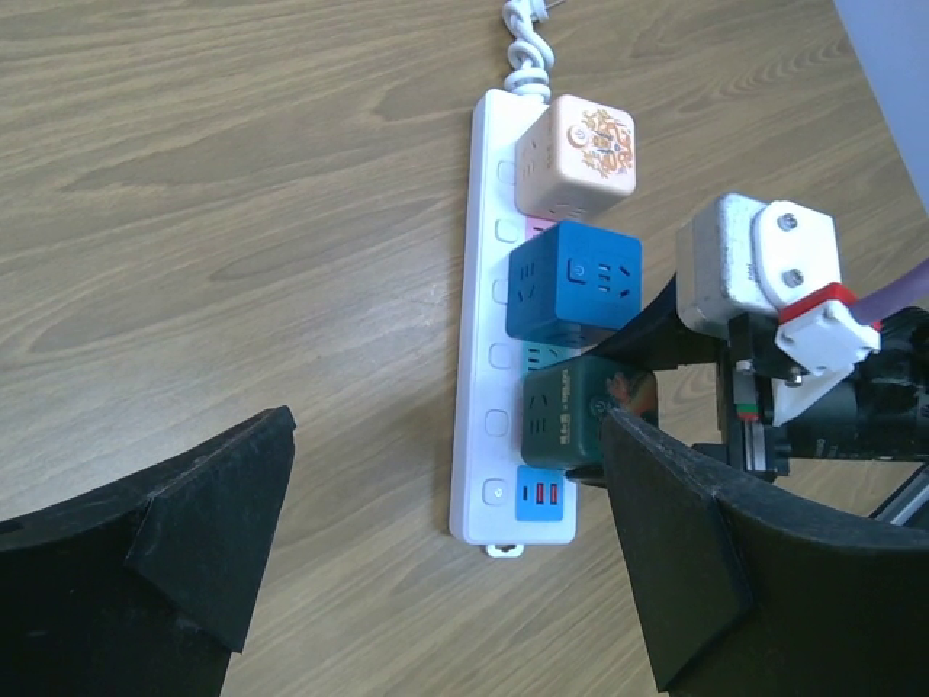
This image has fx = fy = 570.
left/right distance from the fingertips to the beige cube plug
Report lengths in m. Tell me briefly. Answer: Maybe 0.069 m to the right.
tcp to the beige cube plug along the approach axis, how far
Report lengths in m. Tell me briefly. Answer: Estimated 0.216 m.
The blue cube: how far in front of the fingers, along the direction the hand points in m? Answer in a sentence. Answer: I'd say 0.149 m.
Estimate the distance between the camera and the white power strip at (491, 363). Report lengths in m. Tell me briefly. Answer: Somewhere near 0.353 m.
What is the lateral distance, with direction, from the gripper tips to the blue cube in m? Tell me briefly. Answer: 0.065 m to the right or so.
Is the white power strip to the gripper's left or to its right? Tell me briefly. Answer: Confirmed: right.
